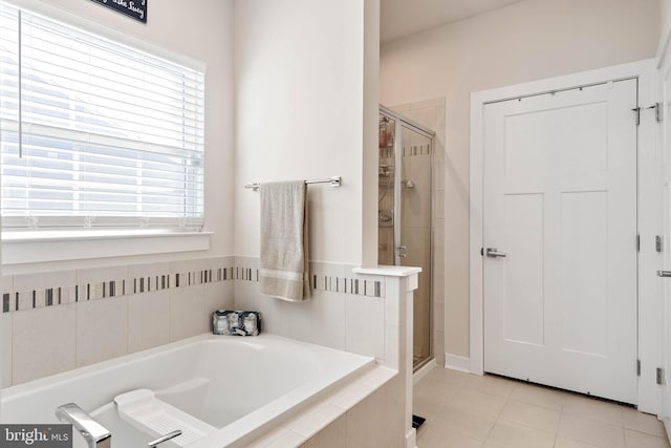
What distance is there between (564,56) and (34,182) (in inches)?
122

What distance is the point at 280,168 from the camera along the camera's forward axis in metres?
2.18

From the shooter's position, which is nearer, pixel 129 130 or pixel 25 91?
pixel 25 91

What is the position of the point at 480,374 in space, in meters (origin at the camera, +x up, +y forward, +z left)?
(-1.12, 2.82, -1.08)

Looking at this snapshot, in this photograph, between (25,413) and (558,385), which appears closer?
(25,413)

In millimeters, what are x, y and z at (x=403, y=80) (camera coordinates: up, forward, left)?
(1223, 3221, -576)

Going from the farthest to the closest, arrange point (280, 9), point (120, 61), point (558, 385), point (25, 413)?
point (558, 385) > point (280, 9) > point (120, 61) > point (25, 413)

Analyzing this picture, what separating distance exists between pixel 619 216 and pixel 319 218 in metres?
1.88

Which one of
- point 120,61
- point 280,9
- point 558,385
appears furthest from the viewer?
point 558,385

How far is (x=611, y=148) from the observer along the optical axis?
2373mm

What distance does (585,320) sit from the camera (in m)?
2.46

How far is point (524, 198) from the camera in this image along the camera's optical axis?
2680 mm

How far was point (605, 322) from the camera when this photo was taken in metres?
2.40

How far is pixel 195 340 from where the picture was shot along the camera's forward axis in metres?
2.07

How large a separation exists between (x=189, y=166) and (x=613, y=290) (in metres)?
2.69

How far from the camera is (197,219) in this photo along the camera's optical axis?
2.19m

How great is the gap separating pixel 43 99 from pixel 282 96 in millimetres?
1106

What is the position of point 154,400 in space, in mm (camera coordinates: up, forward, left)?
(-747, 1604, 767)

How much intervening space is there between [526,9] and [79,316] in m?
3.28

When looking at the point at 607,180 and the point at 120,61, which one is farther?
the point at 607,180

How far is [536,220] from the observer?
8.65 ft

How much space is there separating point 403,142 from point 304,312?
1.40m

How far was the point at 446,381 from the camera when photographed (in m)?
2.70
